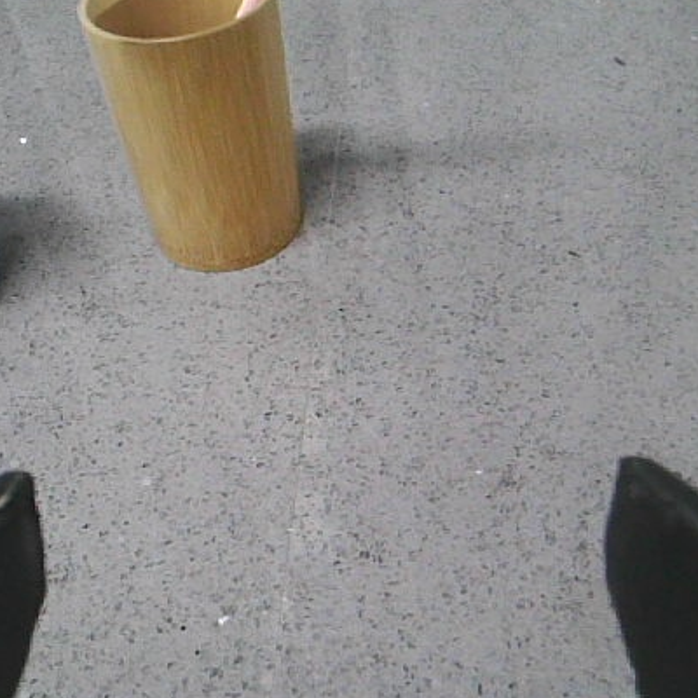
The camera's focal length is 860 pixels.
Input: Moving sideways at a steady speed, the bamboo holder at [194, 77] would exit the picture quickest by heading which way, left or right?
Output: Left
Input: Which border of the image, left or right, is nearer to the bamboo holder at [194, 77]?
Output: Left
